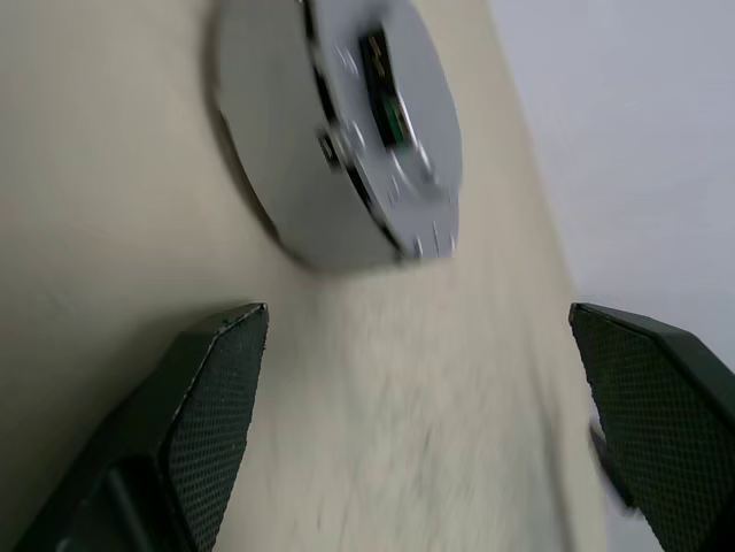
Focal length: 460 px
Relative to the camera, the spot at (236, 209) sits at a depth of 4.3 inches.
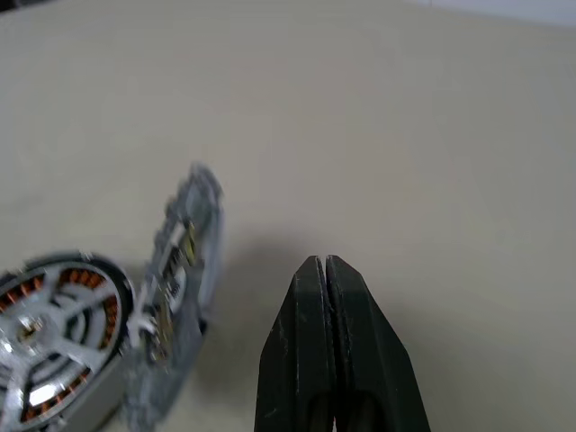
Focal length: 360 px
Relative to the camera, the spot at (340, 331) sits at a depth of 2.8 inches.
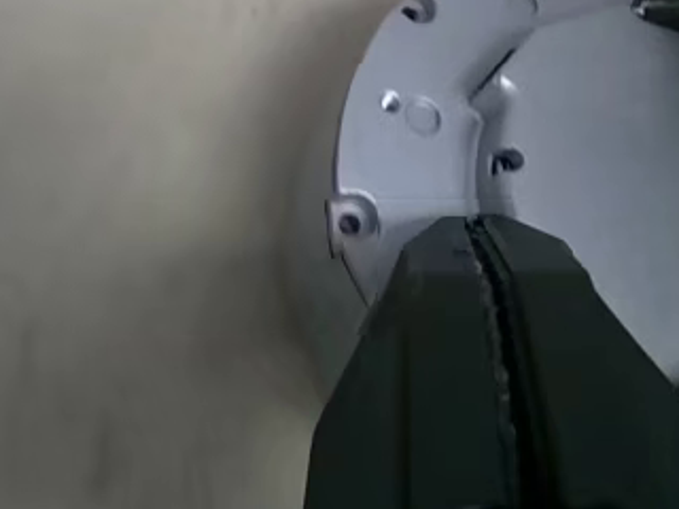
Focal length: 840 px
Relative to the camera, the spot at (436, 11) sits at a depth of 4.6 inches.
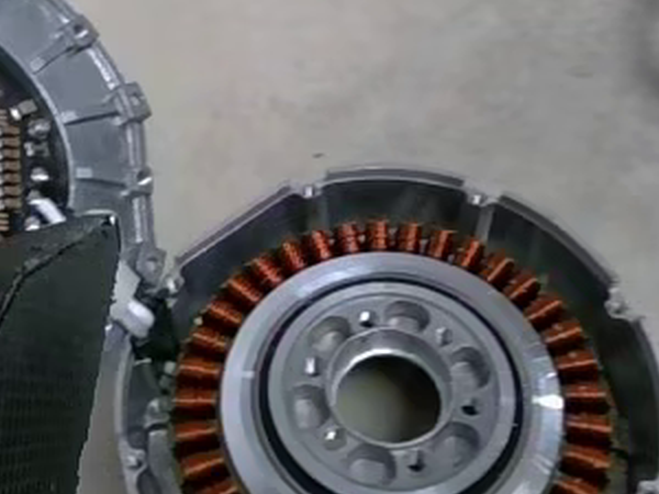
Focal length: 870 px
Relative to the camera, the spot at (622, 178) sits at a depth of 8.2 inches.
